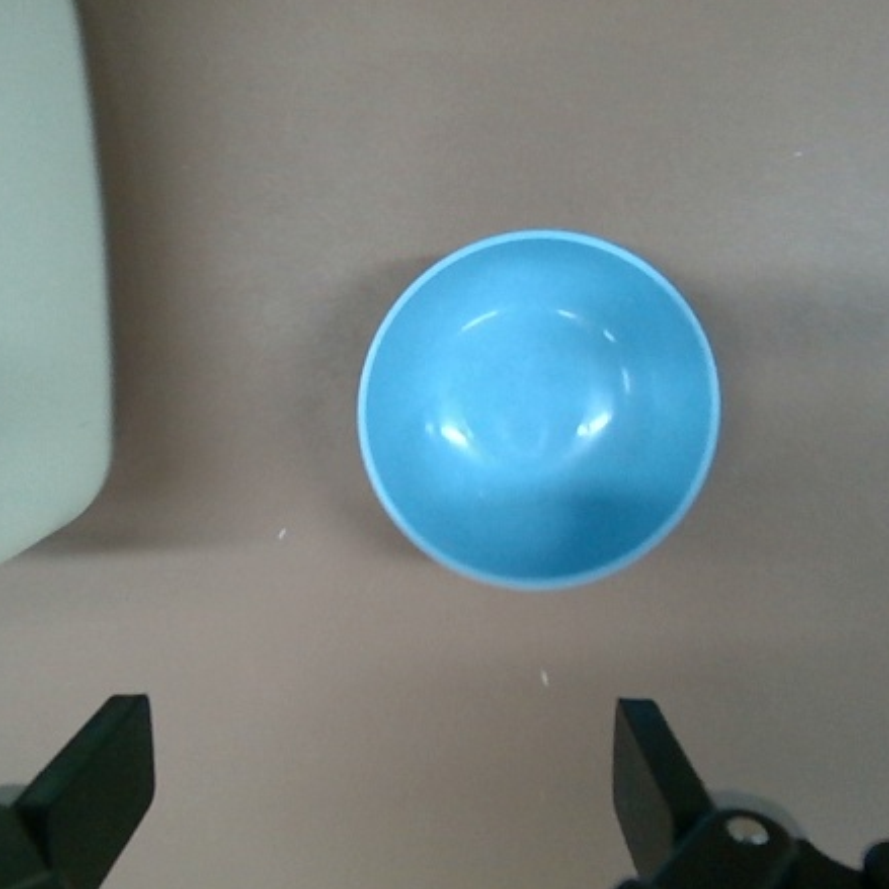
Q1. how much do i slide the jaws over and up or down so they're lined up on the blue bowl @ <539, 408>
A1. 55 millimeters to the right, then 64 millimeters up

